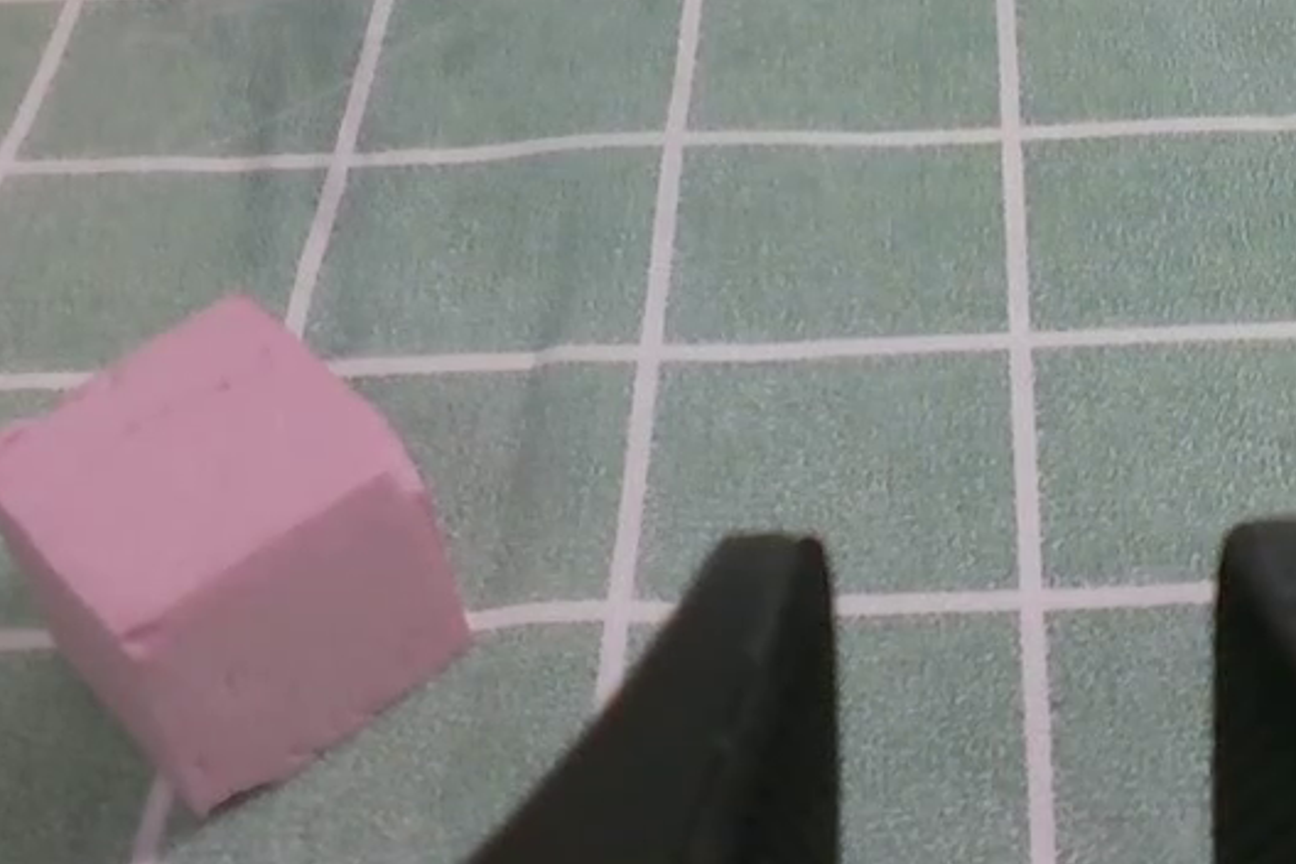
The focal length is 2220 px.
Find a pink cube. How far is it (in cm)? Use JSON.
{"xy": [207, 504], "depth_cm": 23.6}
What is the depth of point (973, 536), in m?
0.274
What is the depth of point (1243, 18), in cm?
34.5
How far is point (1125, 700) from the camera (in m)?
0.256
